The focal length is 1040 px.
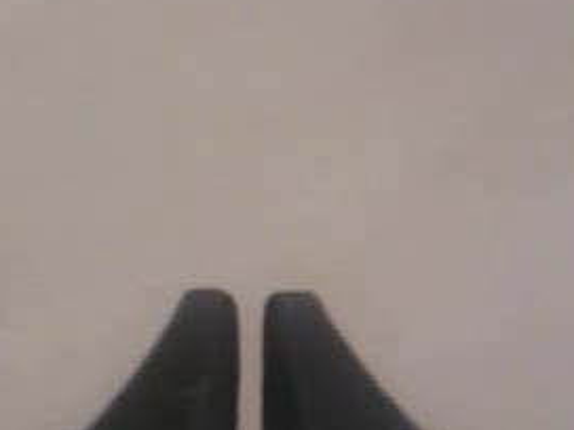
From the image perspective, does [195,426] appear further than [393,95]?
No

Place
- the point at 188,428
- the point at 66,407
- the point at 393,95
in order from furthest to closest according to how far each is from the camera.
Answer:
the point at 393,95 → the point at 66,407 → the point at 188,428

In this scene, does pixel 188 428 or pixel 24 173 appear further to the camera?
pixel 24 173

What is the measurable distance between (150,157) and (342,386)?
355mm

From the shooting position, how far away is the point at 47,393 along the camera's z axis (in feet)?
1.15

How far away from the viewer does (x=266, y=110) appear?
46.4 cm

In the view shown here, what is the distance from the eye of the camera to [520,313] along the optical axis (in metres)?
0.38

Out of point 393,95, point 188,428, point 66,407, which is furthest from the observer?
point 393,95

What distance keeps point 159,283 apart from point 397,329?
89mm

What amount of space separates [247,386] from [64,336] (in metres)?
0.29

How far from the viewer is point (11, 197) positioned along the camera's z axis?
0.42 metres

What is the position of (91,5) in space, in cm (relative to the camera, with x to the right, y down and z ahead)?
(-10.0, -10.8, 52.4)

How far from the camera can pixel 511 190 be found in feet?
1.41

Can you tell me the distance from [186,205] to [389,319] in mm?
96

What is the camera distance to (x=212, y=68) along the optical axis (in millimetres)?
487

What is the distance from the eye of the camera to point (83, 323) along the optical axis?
0.37m

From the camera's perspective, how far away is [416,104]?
47.0 centimetres

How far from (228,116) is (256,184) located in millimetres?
46

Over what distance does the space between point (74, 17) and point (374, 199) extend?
0.19 meters

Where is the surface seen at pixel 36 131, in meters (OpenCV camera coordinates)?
(-0.109, -0.036, 0.450)

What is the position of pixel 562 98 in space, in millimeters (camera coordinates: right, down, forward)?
(125, -54, 474)

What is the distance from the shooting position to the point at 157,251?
401mm

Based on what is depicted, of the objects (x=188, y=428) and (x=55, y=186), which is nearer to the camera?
(x=188, y=428)
